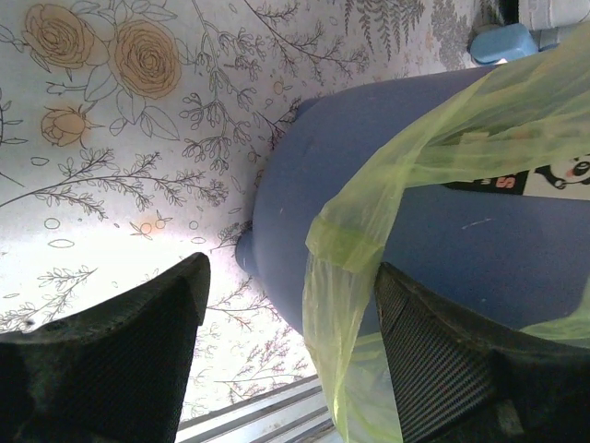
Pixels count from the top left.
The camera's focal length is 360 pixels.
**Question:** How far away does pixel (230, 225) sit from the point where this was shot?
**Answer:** 254mm

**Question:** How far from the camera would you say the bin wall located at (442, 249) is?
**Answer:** 137mm

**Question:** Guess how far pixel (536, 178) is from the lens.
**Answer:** 123mm

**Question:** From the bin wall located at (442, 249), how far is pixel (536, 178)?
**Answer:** 40mm

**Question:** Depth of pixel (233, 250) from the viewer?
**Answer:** 261mm

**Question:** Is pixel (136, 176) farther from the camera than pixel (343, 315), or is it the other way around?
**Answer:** pixel (136, 176)

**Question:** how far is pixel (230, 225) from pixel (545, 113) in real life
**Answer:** 190mm

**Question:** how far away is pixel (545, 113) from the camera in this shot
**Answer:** 130mm

